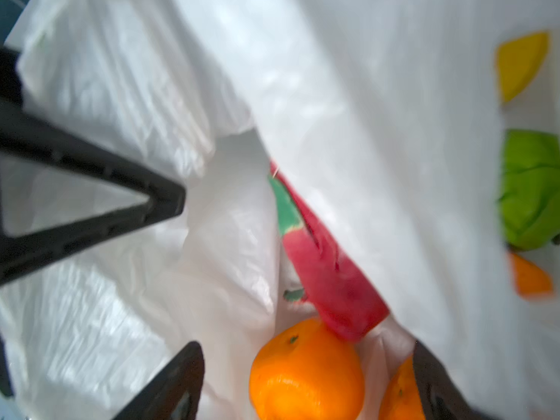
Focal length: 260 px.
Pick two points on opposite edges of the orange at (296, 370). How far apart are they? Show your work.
True size ≈ 7.0 cm
Opposite edges: (251, 370), (362, 370)
Size in pixels = 362 − 251 = 111 px
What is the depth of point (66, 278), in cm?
11.9
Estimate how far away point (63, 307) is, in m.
0.12
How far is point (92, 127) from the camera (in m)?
0.09
